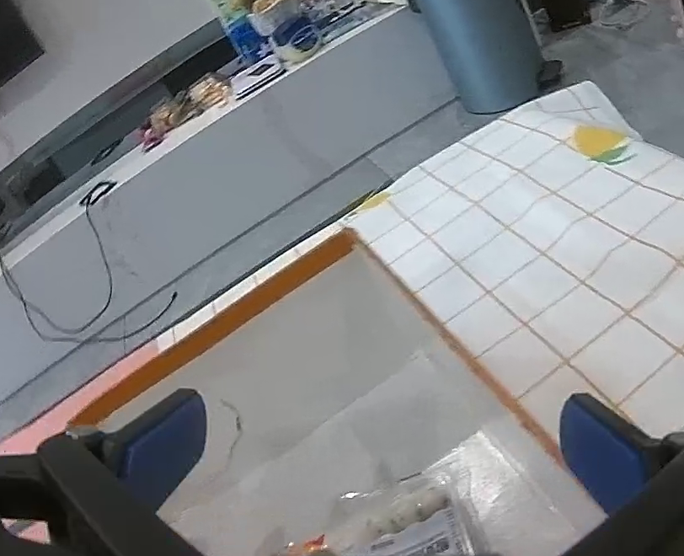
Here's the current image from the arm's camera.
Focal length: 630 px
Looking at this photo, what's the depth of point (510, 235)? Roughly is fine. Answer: 46cm, roughly.
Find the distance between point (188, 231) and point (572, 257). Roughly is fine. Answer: roughly 130cm
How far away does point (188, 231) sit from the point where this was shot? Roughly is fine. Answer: Point (188, 231) sits about 159cm away.
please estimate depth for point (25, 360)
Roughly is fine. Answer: Estimated at 160cm.
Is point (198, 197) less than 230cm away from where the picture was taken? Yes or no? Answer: yes
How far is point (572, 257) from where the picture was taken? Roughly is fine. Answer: Approximately 41cm.
